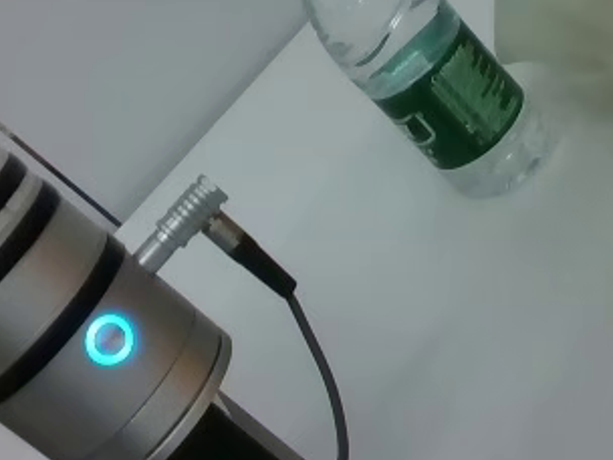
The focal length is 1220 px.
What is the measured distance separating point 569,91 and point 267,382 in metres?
0.22

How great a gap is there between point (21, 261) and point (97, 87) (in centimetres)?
62.5

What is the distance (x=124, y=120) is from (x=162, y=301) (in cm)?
61.8

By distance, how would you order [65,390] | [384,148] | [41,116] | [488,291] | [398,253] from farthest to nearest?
[41,116], [384,148], [398,253], [488,291], [65,390]

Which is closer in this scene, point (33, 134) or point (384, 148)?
point (384, 148)

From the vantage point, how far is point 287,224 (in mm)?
771

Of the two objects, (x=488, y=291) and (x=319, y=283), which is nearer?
(x=488, y=291)

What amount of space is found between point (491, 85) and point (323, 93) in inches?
11.85

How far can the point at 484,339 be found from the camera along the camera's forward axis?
547 mm

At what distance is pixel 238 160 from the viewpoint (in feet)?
2.95

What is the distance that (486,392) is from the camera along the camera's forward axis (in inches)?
20.55

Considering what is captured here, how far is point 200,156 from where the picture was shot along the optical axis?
3.165ft

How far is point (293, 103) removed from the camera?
0.90 metres

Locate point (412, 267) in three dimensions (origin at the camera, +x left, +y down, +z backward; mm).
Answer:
(-55, 19, -630)

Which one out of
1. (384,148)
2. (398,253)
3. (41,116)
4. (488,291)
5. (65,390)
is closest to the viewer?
(65,390)

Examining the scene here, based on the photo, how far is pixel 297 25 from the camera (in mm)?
1009

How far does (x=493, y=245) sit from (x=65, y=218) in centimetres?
27.5

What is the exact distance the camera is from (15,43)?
0.93 meters

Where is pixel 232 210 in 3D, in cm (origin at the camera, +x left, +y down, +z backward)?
(5.0, -1.3, -84.8)

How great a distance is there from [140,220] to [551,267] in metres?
0.48

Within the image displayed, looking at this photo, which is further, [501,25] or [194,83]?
[194,83]

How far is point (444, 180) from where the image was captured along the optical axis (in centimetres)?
66.9

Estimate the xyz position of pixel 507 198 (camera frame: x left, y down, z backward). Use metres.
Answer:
(-0.101, -0.015, -0.611)
